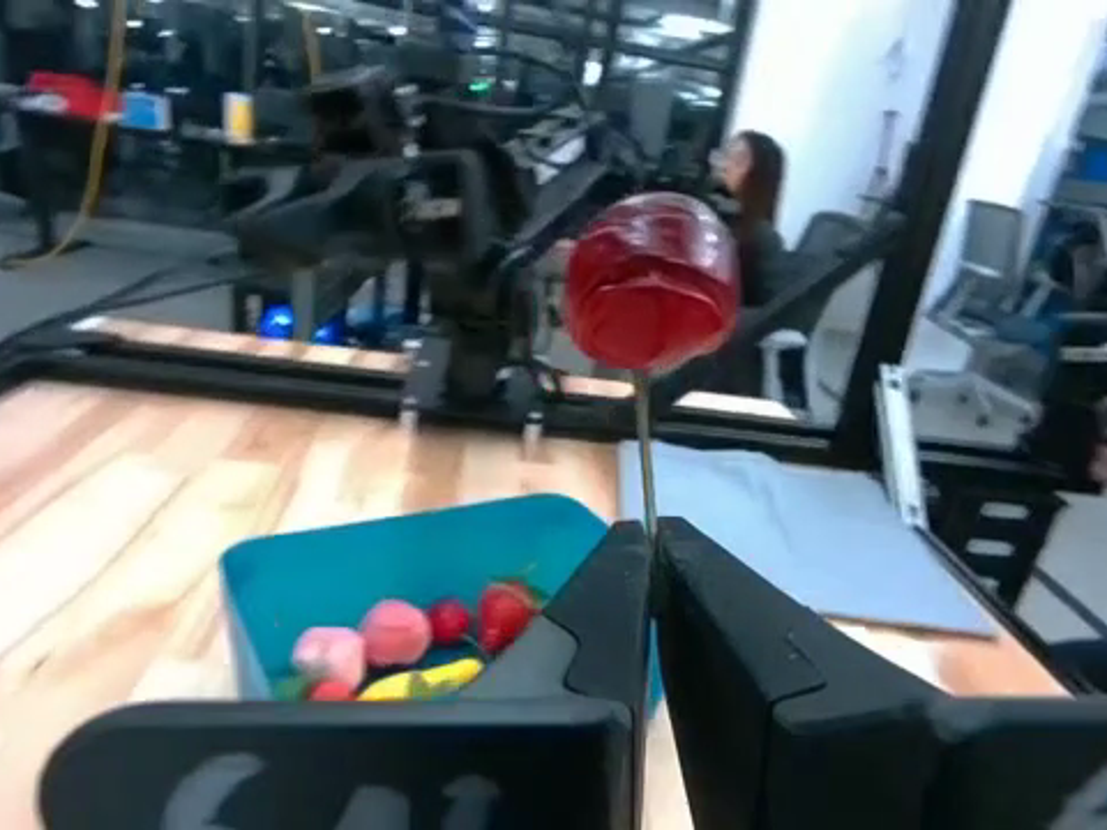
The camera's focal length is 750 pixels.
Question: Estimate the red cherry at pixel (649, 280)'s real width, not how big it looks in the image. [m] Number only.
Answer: 0.023

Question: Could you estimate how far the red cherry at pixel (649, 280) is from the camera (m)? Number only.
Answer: 0.091

